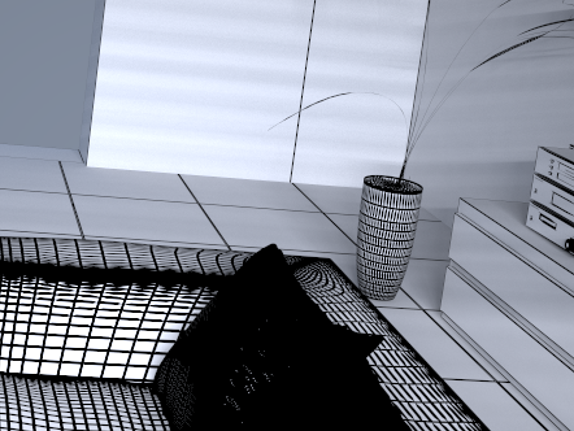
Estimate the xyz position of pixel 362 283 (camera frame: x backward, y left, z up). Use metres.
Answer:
(-4.42, -0.27, -0.24)

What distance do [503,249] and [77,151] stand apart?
9.17ft

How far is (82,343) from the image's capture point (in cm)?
264

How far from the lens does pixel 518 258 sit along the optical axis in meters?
3.81

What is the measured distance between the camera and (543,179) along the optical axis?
12.7 feet

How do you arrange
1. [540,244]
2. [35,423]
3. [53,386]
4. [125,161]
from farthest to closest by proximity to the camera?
[125,161]
[540,244]
[53,386]
[35,423]

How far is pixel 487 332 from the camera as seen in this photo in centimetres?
399

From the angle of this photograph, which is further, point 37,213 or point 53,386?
point 37,213

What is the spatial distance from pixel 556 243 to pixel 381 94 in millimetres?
2348

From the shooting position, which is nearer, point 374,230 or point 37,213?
point 374,230

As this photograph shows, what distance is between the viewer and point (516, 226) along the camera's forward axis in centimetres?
398

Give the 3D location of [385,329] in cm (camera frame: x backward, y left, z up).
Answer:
(-255, -20, -23)

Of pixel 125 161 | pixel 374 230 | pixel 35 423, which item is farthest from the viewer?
pixel 125 161

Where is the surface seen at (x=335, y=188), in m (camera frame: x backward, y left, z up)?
(-6.04, -0.25, 0.14)

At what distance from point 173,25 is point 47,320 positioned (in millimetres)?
3230

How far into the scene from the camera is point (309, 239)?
5.08 meters

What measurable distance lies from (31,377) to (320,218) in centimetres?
293

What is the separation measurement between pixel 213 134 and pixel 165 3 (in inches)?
28.4

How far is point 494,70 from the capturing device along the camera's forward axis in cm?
525

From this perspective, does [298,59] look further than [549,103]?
Yes

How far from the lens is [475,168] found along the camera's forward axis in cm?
539

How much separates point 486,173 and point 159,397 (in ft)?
9.90

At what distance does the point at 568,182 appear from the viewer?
374 cm
